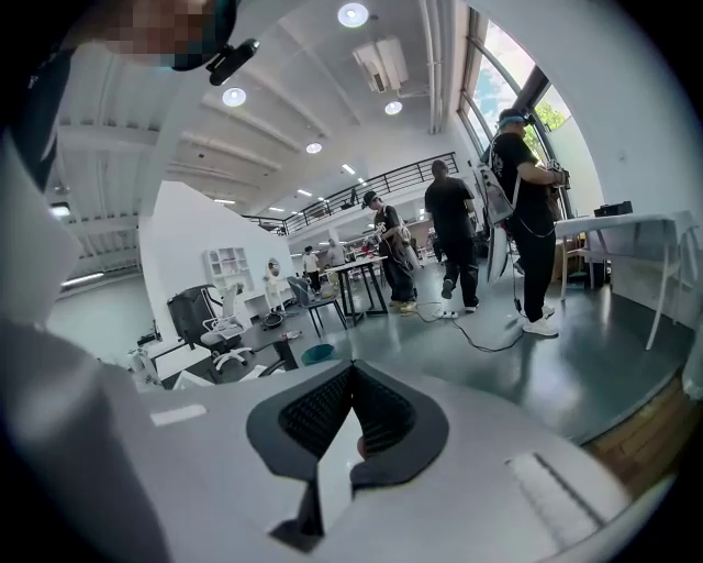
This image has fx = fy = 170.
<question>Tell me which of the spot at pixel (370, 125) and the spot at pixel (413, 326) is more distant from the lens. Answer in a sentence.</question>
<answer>In terms of distance to the camera, between the spot at pixel (370, 125) and the spot at pixel (413, 326) the larger belongs to the spot at pixel (370, 125).</answer>
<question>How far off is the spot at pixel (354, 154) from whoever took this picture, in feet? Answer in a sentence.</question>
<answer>The photo places the spot at pixel (354, 154) at a depth of 18.2 feet.</answer>
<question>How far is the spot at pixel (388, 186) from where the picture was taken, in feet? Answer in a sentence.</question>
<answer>By my estimate, the spot at pixel (388, 186) is 17.2 feet from the camera.</answer>
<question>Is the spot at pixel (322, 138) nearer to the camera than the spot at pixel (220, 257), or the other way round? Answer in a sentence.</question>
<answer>The nearer to the camera, of the spot at pixel (220, 257) and the spot at pixel (322, 138), is the spot at pixel (220, 257).</answer>
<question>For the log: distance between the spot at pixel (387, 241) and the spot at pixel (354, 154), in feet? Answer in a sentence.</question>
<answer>Measured point to point, the spot at pixel (387, 241) and the spot at pixel (354, 154) are 18.5 feet apart.</answer>
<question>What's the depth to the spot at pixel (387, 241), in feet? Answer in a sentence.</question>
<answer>The spot at pixel (387, 241) appears at a camera distance of 6.4 feet.</answer>
